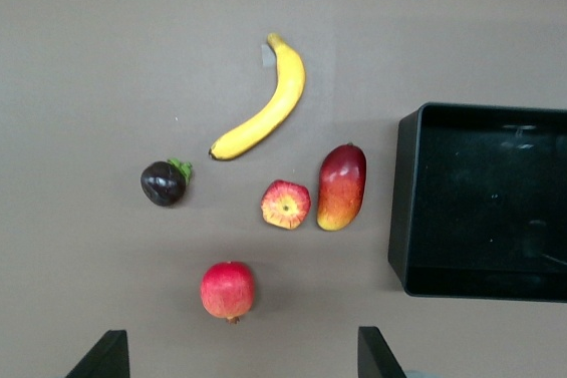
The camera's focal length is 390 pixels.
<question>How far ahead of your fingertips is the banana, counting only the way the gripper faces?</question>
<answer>0.37 m</answer>
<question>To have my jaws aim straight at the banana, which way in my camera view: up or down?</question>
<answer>Up</answer>
